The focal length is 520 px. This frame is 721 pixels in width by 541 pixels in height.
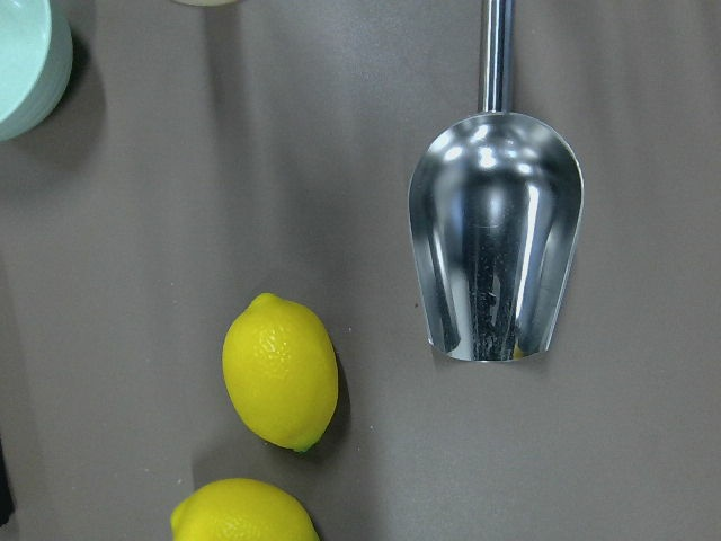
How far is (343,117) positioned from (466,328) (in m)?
0.159

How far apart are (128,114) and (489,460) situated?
13.22 inches

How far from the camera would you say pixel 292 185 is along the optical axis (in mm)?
349

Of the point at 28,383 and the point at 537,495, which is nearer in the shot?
the point at 537,495

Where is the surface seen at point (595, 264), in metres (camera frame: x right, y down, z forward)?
(0.146, -0.003, 0.326)

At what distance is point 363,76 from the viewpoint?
346mm

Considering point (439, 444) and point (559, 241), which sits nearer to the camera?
point (559, 241)

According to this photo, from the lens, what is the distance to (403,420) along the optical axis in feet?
1.103

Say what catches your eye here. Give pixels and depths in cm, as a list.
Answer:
- metal scoop (496,249): 30.0 cm

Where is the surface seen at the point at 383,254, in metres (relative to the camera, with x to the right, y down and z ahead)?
(0.014, -0.010, 0.342)

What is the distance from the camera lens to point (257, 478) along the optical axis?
0.345 m

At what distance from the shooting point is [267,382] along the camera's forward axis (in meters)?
0.281

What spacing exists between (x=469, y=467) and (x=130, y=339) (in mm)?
242

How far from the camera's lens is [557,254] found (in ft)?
0.980

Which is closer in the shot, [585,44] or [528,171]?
[528,171]

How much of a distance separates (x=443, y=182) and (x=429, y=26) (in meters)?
0.119

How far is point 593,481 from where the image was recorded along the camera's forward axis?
32.2cm

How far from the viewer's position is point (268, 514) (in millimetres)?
298
